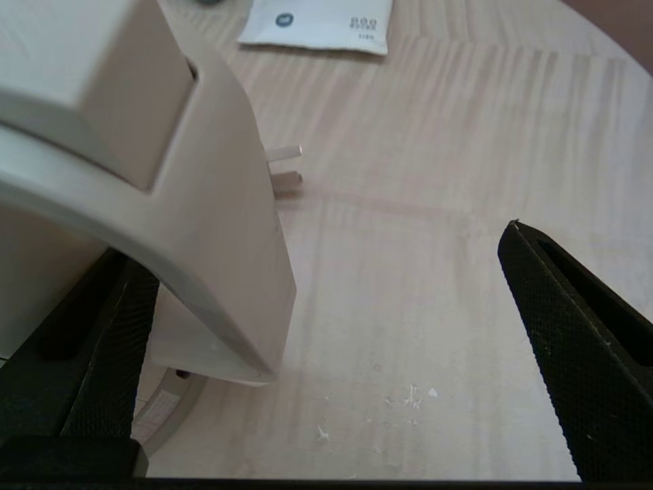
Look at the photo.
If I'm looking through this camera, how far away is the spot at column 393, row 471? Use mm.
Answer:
It's roughly 196 mm from the lens.
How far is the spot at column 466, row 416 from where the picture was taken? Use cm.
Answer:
20.7 cm from the camera.
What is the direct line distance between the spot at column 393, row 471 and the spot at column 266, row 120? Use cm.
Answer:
It comes to 20.4 cm.
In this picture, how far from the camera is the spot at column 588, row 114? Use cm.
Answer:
Roughly 26.5 cm from the viewpoint.
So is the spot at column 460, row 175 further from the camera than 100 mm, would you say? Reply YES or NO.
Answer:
YES
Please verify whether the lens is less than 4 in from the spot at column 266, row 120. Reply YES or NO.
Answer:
NO
